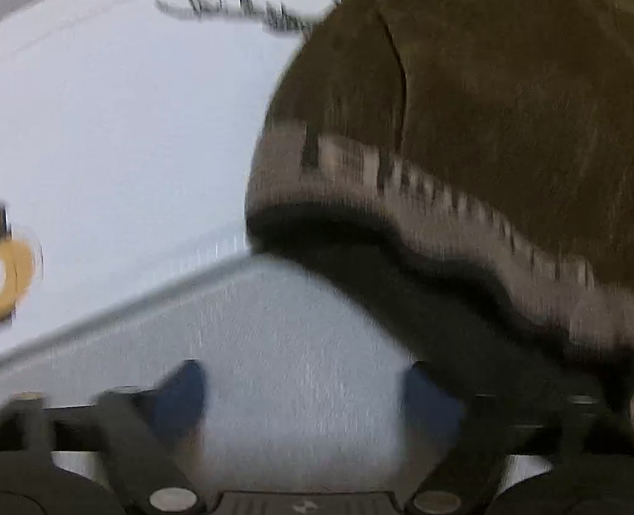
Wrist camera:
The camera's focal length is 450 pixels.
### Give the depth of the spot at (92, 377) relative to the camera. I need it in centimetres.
Approx. 15.6 centimetres.

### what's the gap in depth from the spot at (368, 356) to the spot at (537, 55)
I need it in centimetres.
Approx. 6.8 centimetres.

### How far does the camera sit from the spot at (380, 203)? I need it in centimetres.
Approx. 15.9 centimetres.

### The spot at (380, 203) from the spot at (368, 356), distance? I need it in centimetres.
Approx. 5.7 centimetres.

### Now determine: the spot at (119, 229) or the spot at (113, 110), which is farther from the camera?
The spot at (113, 110).

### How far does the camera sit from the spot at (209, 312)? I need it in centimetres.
Approx. 17.0 centimetres.

